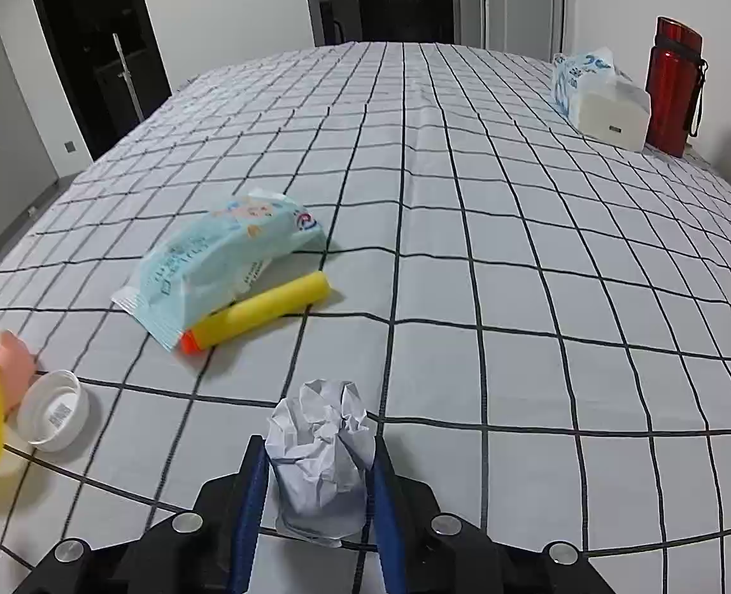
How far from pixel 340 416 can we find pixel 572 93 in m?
0.43

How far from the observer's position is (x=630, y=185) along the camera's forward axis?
279 millimetres

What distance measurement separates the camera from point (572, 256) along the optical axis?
0.20 m

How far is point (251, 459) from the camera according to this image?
0.307 ft

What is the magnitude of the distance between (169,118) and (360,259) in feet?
1.43

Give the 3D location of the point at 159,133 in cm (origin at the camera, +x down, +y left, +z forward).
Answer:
(-21.5, 24.4, 41.0)

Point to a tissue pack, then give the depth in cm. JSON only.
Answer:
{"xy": [600, 95], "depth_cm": 31.9}

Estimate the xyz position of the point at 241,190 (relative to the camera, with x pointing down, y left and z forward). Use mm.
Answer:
(-79, 86, 266)

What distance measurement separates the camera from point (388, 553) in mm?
70

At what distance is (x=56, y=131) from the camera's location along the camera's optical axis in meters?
2.05

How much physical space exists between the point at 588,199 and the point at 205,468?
29.3 cm

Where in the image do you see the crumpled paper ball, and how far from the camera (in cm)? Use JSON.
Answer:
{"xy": [323, 468], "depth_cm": 9.5}

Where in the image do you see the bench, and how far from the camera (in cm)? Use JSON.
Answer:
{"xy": [505, 283], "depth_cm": 18.6}

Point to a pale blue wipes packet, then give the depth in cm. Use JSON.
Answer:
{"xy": [218, 261], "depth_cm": 16.3}

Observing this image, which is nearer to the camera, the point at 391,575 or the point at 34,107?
the point at 391,575

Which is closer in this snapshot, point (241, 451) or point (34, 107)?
point (241, 451)

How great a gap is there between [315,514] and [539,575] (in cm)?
6.1

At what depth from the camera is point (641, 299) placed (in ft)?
0.59

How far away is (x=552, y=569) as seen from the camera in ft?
0.18

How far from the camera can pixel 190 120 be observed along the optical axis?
0.43 metres

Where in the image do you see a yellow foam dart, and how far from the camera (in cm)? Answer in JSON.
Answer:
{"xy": [260, 312], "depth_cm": 16.4}

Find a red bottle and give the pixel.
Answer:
(674, 95)
